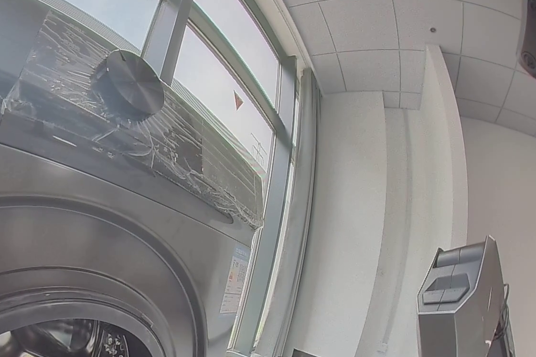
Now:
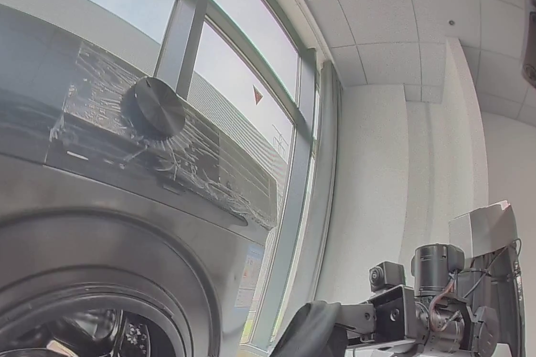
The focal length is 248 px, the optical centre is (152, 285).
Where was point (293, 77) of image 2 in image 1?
[273, 84]
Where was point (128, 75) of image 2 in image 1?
[100, 48]
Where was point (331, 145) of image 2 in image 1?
[310, 152]
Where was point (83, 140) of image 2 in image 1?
[43, 113]
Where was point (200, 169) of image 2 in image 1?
[181, 157]
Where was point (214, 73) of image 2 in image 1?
[195, 80]
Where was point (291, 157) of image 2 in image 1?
[270, 165]
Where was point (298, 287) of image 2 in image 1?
[280, 292]
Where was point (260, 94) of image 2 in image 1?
[241, 100]
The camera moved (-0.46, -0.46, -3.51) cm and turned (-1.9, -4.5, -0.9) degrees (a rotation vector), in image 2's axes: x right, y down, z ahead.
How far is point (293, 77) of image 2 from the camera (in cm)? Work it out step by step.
Same point in image 1: (273, 84)
Lens distortion: too large to triangulate
Depth: about 155.6 cm
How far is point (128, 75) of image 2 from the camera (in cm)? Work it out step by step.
Same point in image 1: (100, 48)
Lens distortion: too large to triangulate
Depth: about 17.9 cm
